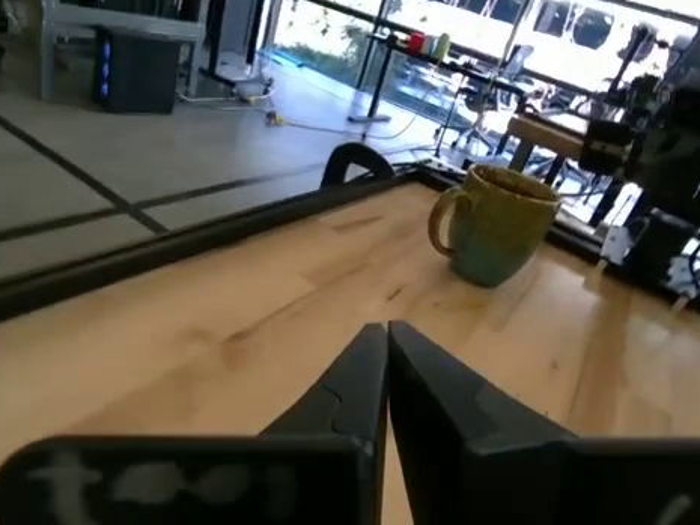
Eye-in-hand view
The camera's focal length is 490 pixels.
the mug width across = 10.8 cm
